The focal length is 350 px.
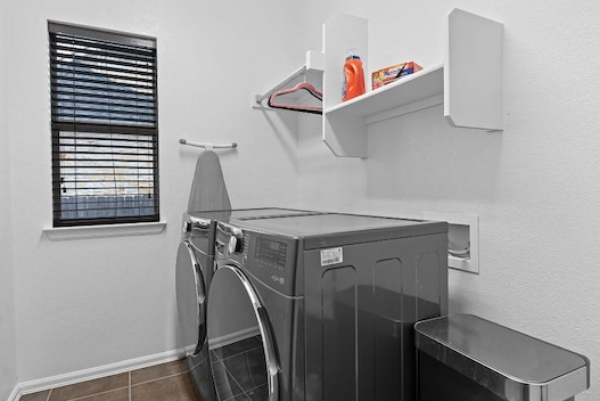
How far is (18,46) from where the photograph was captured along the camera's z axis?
184cm

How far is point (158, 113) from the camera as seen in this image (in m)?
2.17

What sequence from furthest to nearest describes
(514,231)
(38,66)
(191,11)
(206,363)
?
(191,11) > (38,66) > (206,363) > (514,231)

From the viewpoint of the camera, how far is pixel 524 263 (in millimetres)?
1126

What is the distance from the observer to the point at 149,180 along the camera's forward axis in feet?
7.15

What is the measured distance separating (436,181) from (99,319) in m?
2.00

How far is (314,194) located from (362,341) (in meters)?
1.42

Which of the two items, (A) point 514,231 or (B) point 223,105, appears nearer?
(A) point 514,231

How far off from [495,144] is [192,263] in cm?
132

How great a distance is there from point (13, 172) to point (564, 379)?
7.93 ft

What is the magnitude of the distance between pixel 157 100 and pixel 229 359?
1617 mm

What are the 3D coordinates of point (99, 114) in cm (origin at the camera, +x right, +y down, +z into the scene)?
(-119, -51, 206)

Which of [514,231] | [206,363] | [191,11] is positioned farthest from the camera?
[191,11]

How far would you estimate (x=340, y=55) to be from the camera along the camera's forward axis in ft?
5.54

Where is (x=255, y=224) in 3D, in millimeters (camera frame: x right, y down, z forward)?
(-157, 86, 1236)

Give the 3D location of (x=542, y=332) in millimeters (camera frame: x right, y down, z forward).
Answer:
(720, 391, 1082)

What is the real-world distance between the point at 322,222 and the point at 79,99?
1.68 metres

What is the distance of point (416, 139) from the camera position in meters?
1.53

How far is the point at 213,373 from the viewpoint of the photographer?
1464mm

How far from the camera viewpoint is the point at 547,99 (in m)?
1.06

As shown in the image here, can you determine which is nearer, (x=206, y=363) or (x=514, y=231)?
(x=514, y=231)

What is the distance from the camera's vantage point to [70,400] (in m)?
1.83
